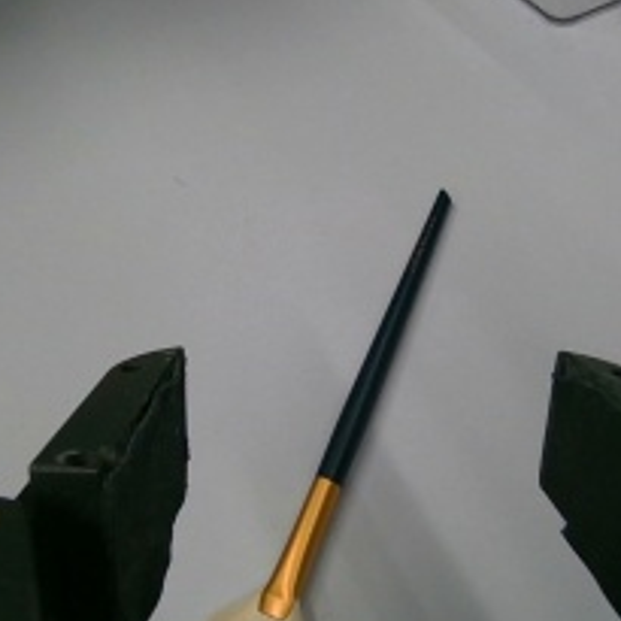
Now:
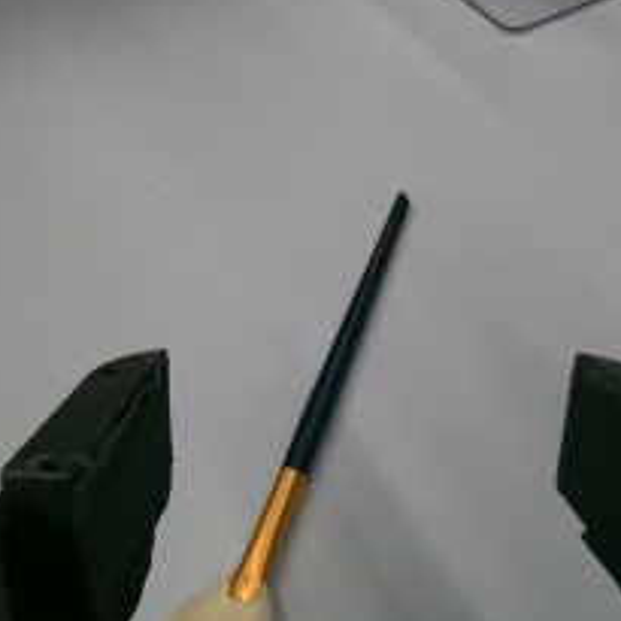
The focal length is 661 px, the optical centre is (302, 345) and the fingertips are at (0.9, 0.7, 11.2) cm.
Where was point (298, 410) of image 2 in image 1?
[333, 417]
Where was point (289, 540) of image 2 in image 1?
[321, 554]
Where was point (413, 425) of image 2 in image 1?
[453, 435]
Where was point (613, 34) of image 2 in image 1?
out of view
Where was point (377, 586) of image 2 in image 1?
[405, 600]
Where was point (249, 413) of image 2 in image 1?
[282, 419]
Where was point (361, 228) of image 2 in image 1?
[401, 227]
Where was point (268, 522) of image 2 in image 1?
[300, 534]
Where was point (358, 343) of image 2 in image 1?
[397, 347]
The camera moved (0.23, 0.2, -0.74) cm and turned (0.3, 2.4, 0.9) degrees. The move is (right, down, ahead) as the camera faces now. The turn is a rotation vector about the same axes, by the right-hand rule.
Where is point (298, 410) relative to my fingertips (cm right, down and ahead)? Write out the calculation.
Match in image 1: (333, 417)
Lens distortion: small
Without the rotation = (333, 417) rotated by (-0.3, -2.4, -0.9) degrees = (306, 420)
Shift in y = 420 - 410 = 10 px
Pixels from centre = 420 - 345 = 75 px
Depth = (focal length * move down - pixels from centre * move ahead) / shift = (661 * 0.2 - 75 * (-0.74)) / 10 = (132.2 - (-55.5)) / 10 = 187.7 / 10 = 18.8 cm
Right of the camera = (x - centre x) * depth / focal length = (298 - 302) * 18.8 / 661 = -0.1 cm
Down from the camera = (y - centre y) * depth / focal length = (410 - 345) * 18.8 / 661 = 1.8 cm
Offset = (right, down, depth) - fingertips = (-0.1, 1.8, 18.8) - (0.9, 0.7, 11.2) = (-1.0, 1.1, 7.6) cm
Between the fingers? no
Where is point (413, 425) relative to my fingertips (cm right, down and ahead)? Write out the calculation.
Match in image 1: (453, 435)
Lens distortion: small
Without the rotation = (453, 435) rotated by (-0.3, -2.4, -0.9) degrees = (426, 436)
Shift in x = 426 - 413 = 13 px
Pixels from centre = 426 - 302 = 124 px
Depth = (focal length * move right - pixels from centre * move ahead) / shift = (661 * 0.23 - 124 * (-0.74)) / 13 = (152.03 - (-91.76)) / 13 = 243.79 / 13 = 18.8 cm
Right of the camera = (x - centre x) * depth / focal length = (413 - 302) * 18.8 / 661 = 3.2 cm
Down from the camera = (y - centre y) * depth / focal length = (425 - 345) * 18.8 / 661 = 2.3 cm
Offset = (right, down, depth) - fingertips = (3.2, 2.3, 18.8) - (0.9, 0.7, 11.2) = (2.3, 1.6, 7.6) cm
Between the fingers? no
